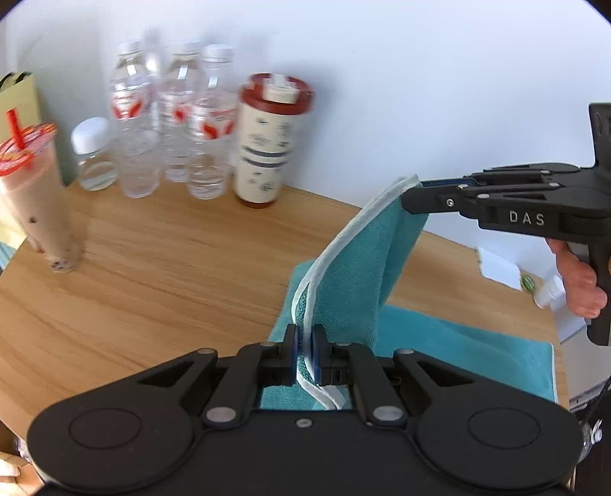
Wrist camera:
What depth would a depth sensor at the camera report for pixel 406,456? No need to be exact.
Roughly 4 centimetres

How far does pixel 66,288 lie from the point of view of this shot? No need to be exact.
Roughly 26 centimetres

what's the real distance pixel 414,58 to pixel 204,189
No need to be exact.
Roughly 34 centimetres

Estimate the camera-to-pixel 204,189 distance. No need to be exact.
Roughly 38 centimetres

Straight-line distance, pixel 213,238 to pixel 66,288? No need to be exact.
Roughly 21 centimetres

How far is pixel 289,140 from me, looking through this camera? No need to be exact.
Roughly 32 centimetres

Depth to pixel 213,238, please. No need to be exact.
Roughly 36 centimetres

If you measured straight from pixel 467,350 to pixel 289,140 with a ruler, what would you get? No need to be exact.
Roughly 36 centimetres

